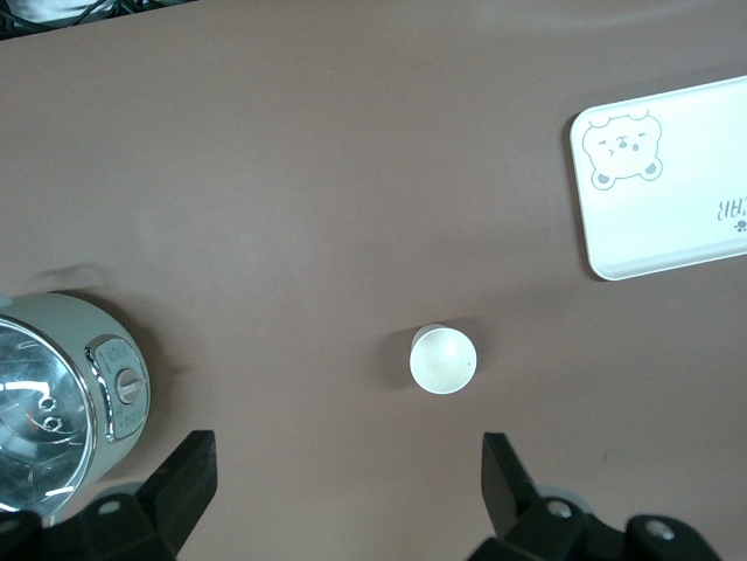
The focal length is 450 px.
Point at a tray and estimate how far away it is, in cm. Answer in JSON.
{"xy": [665, 186], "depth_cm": 58.1}
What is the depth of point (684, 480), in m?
0.625
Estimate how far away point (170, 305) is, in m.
0.592
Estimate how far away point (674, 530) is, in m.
0.096
